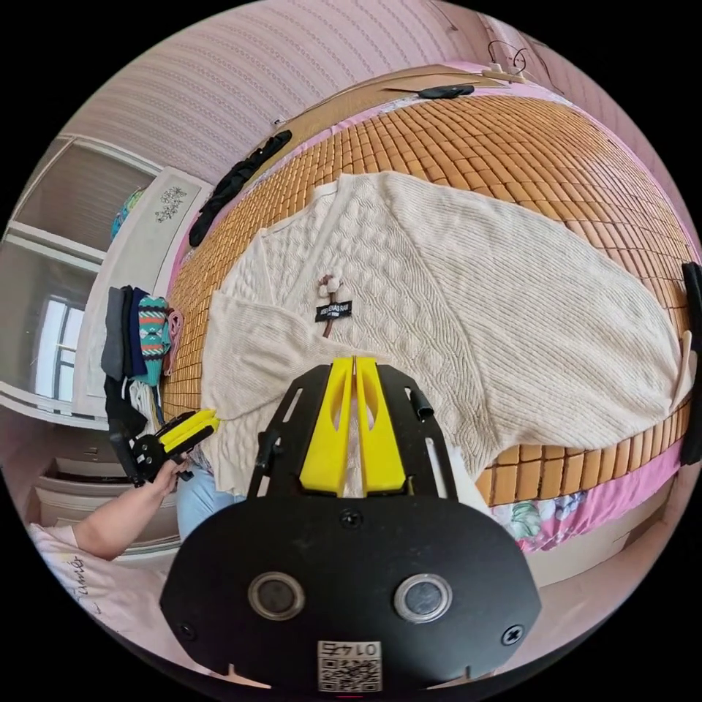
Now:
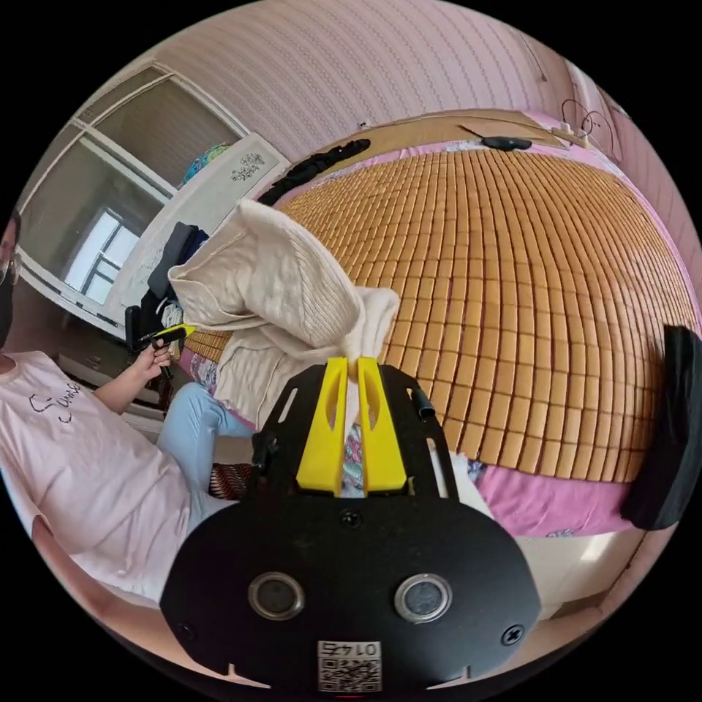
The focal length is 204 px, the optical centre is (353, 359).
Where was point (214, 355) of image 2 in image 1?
hidden
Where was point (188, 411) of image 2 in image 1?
[196, 505]
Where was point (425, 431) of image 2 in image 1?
on the gripper
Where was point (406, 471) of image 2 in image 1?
on the gripper
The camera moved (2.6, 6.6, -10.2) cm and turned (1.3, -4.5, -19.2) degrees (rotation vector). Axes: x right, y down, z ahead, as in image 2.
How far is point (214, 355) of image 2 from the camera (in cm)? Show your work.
Match in image 1: hidden, so can't triangulate
Depth ~ 51.1 cm
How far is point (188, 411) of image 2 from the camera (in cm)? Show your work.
Match in image 1: (196, 505)
Lens distortion: too large to triangulate
Depth ~ 46.2 cm
